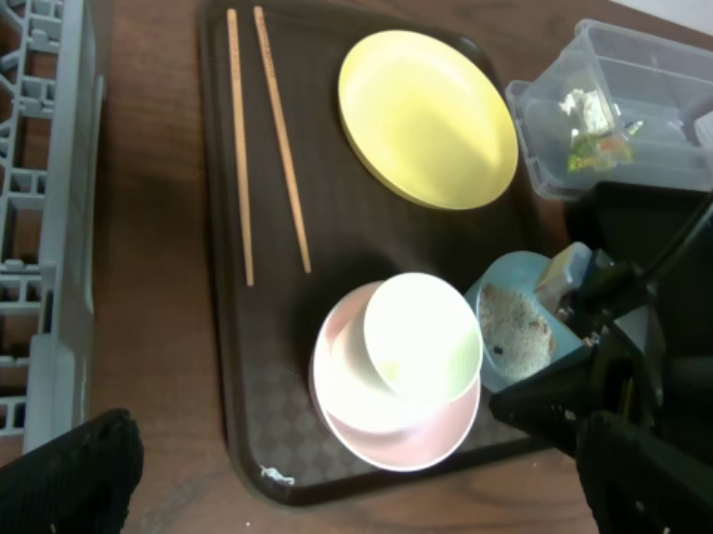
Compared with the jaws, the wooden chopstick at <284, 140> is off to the left.
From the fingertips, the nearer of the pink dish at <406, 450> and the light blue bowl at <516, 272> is the pink dish.
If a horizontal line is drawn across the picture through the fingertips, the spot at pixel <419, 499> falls below it.
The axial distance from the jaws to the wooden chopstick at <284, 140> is 0.315 m.
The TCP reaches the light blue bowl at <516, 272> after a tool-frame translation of 0.128 m right, 0.100 m down and 0.274 m forward.
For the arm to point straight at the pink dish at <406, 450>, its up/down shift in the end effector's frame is 0.168 m down.
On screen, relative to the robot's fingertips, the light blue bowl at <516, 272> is higher.
